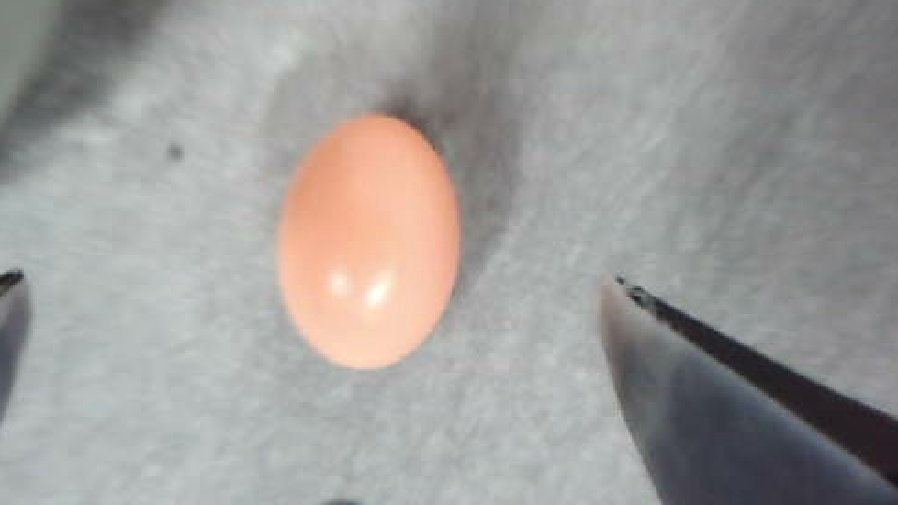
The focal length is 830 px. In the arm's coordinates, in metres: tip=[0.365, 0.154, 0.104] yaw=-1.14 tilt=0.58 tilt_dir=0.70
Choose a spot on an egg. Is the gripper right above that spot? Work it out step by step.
Egg: at (370, 241)
Where the gripper would land: (368, 293)
Gap right in the picture ≈ 0.001 m
Gap up in the picture ≈ 0.011 m
Picture right, in the arm's axes = (cos(yaw), sin(yaw)) = (cos(-1.14), sin(-1.14)) = (0.418, -0.909)
Picture up, in the arm's axes = (-sin(yaw), cos(yaw)) = (0.909, 0.418)
Move = gap right × picture right + gap up × picture up = 0.001 × (0.418, -0.909) + 0.011 × (0.909, 0.418) = (0.010, 0.004) m
Target = tip + move = (0.365, 0.154) + (0.010, 0.004) = (0.375, 0.158) m
Length of the move = √(0.010² + 0.004²) = 0.011 m
Lined up (within 0.02 m)? 0.011 < 0.02, so yes
